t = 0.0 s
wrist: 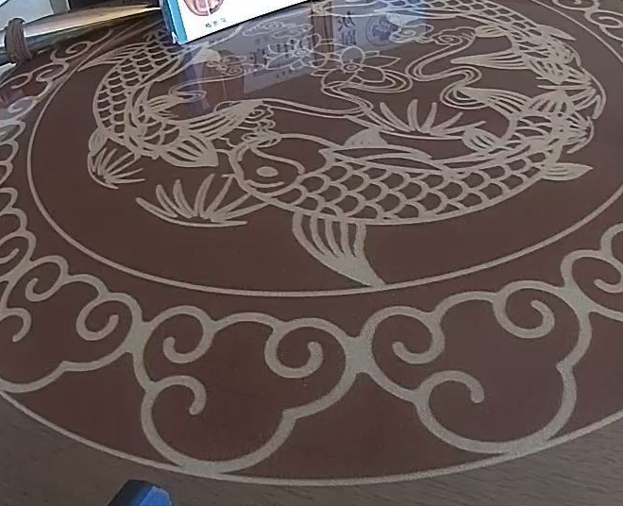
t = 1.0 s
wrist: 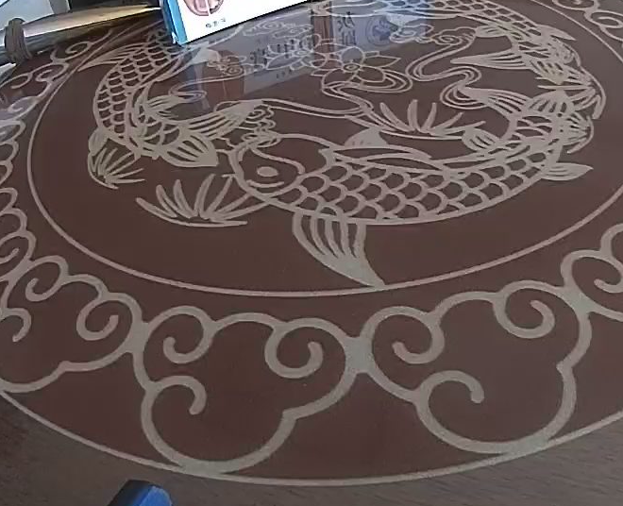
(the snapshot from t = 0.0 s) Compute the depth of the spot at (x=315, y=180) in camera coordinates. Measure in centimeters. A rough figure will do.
18 cm
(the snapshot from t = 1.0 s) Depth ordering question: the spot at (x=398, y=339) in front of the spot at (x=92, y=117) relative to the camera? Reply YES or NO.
YES
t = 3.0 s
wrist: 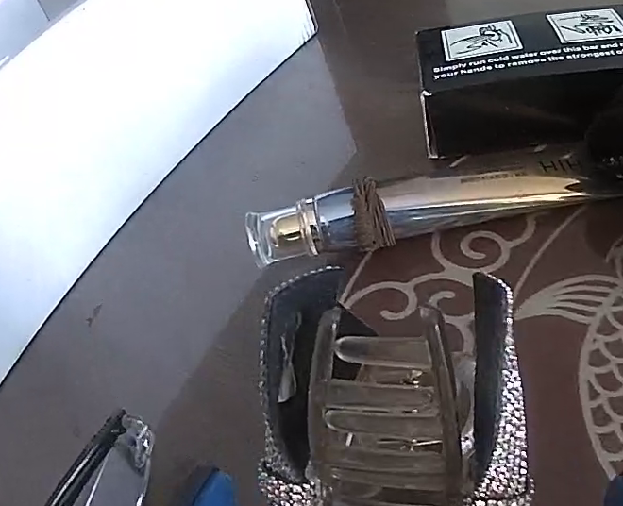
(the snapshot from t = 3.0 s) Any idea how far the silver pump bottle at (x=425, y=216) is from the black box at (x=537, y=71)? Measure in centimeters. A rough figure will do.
7 cm
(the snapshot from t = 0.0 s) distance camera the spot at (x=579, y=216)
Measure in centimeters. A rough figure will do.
16 cm
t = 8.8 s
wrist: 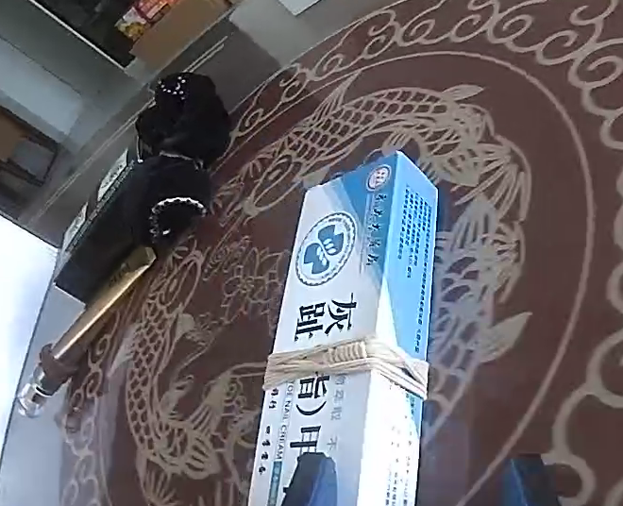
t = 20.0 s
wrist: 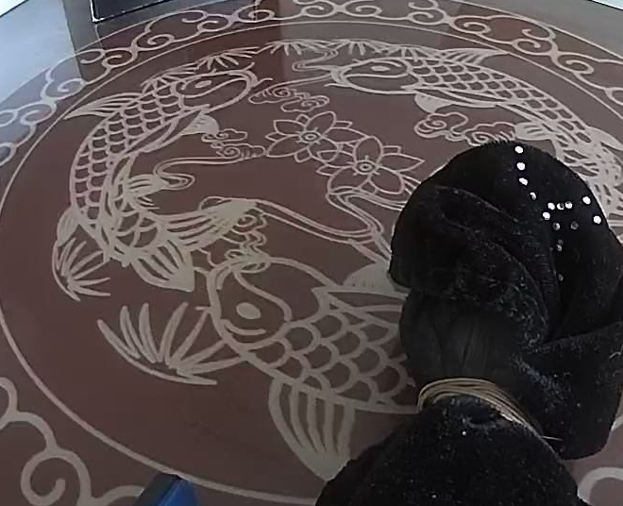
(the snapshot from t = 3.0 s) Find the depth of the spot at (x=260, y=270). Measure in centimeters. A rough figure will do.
22 cm
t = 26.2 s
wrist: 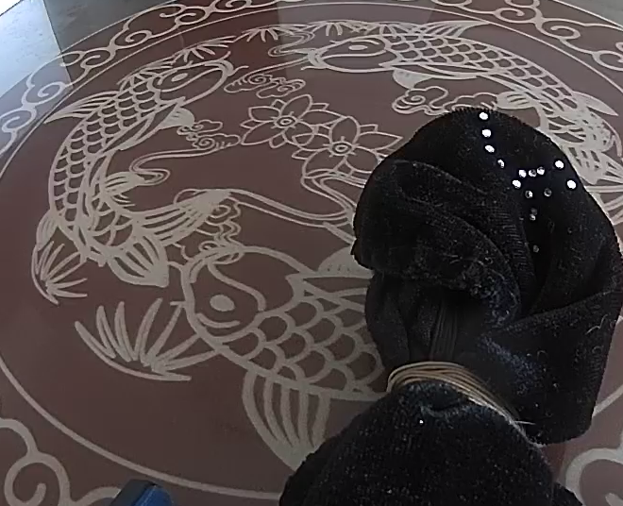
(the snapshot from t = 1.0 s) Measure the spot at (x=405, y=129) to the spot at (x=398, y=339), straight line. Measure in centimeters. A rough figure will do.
9 cm
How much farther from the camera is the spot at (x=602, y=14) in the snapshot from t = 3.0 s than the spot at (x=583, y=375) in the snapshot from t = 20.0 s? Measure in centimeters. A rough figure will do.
11 cm
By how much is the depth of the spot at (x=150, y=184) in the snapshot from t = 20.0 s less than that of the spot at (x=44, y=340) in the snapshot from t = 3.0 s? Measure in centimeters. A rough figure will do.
5 cm
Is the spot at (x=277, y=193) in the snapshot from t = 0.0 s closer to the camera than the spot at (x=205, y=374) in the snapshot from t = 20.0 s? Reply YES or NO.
NO
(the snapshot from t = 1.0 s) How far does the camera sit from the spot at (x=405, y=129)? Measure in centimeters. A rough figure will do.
19 cm
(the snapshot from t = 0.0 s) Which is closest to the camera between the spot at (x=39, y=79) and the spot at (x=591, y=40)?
The spot at (x=591, y=40)
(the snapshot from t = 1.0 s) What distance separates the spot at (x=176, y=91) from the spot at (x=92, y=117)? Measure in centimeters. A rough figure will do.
4 cm
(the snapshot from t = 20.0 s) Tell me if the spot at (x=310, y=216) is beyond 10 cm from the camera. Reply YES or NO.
YES
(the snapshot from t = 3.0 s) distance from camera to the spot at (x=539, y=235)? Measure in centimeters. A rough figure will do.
19 cm
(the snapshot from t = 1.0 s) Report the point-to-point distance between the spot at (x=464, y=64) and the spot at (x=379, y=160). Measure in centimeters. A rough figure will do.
7 cm
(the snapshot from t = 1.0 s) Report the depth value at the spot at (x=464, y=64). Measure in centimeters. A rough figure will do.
22 cm
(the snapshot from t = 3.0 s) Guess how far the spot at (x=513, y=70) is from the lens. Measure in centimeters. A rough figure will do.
20 cm
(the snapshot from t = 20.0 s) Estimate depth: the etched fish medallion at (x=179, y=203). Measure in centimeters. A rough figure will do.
19 cm
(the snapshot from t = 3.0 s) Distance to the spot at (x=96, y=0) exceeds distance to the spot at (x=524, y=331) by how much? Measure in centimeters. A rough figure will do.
7 cm
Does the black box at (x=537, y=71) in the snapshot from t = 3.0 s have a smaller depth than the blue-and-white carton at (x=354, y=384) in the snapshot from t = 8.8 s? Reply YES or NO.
NO
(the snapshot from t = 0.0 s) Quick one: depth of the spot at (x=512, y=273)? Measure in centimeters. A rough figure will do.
15 cm
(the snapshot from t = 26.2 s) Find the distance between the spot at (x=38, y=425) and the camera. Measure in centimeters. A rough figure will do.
14 cm
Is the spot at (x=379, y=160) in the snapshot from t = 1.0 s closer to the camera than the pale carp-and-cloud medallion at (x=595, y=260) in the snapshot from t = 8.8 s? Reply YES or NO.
NO
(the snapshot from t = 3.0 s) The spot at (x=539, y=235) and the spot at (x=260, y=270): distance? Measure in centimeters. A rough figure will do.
10 cm
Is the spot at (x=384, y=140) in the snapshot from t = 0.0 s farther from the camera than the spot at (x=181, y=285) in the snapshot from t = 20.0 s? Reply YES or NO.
YES
